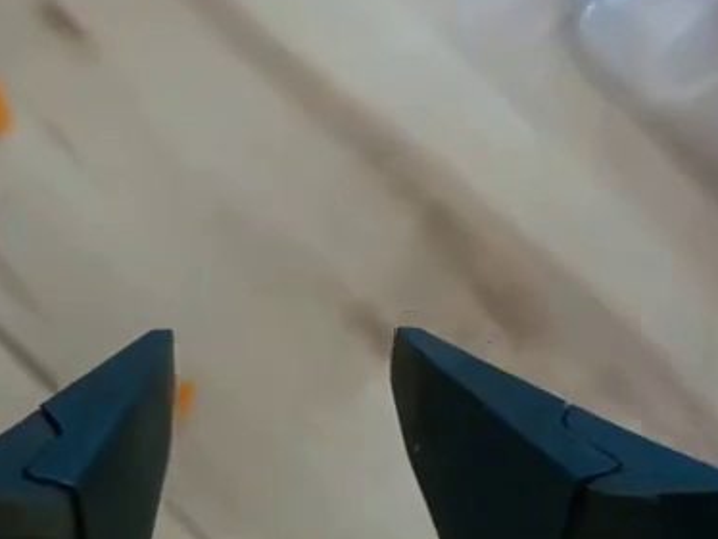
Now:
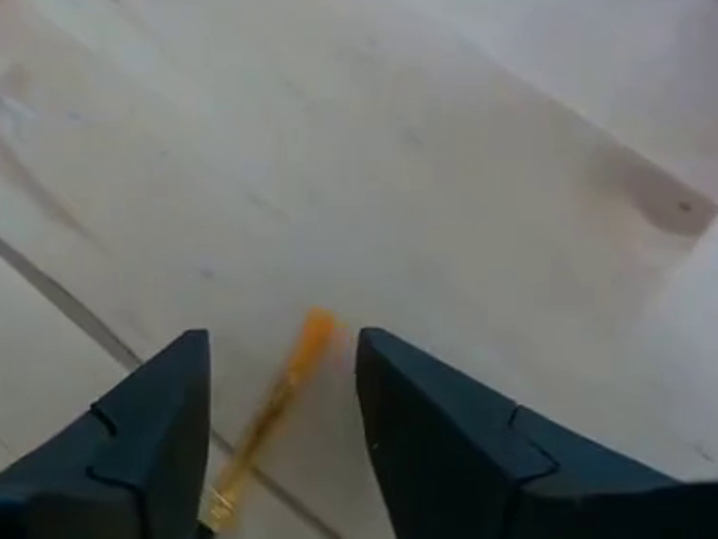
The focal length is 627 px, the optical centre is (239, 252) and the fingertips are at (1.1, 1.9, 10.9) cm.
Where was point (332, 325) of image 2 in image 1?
[192, 393]
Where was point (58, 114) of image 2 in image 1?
[30, 231]
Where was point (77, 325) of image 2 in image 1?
[28, 374]
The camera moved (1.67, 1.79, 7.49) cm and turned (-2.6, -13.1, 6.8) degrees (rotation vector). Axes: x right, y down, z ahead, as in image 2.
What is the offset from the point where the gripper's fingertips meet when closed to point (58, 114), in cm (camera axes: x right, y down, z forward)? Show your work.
Same point in image 1: (30, 231)
Lens distortion: small
With the camera's turn undone = (30, 231) rotated by (2.6, 13.1, -6.8) degrees = (177, 220)
Parallax in x = 177 − 58 = 119 px
Pixels from centre = 177 − 239 = -62 px
Depth = (focal length × move right − pixels from centre × move ahead) ÷ parallax = (627 × 1.67 − (-62) × 7.49) ÷ 119 = (1047.09 − (-464.38)) ÷ 119 = 1511.47 ÷ 119 = 12.7 cm
Right of the camera = (x − centre x) × depth ÷ focal length = (58 − 239) × 12.7 ÷ 627 = -3.7 cm
Down from the camera = (y − centre y) × depth ÷ focal length = (114 − 252) × 12.7 ÷ 627 = -2.8 cm
Offset = (right, down, depth) − fingertips = (-3.7, -2.8, 12.7) − (1.1, 1.9, 10.9) = (-4.8, -4.7, 1.8) cm
If I closed now, would that point be between the fingertips? no
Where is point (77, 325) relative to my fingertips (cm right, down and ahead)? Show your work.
Same point in image 1: (28, 374)
Lens distortion: small
With the camera's turn undone = (28, 374) rotated by (2.6, 13.1, -6.8) degrees = (193, 354)
Parallax in x = 193 − 77 = 116 px
Pixels from centre = 193 − 239 = -46 px
Depth = (focal length × move right − pixels from centre × move ahead) ÷ parallax = (627 × 1.67 − (-46) × 7.49) ÷ 116 = (1047.09 − (-344.54)) ÷ 116 = 1391.63 ÷ 116 = 12.0 cm
Right of the camera = (x − centre x) × depth ÷ focal length = (77 − 239) × 12.0 ÷ 627 = -3.1 cm
Down from the camera = (y − centre y) × depth ÷ focal length = (325 − 252) × 12.0 ÷ 627 = 1.4 cm
Offset = (right, down, depth) − fingertips = (-3.1, 1.4, 12.0) − (1.1, 1.9, 10.9) = (-4.2, -0.5, 1.1) cm
If I closed now, would that point be between the fingertips? maybe
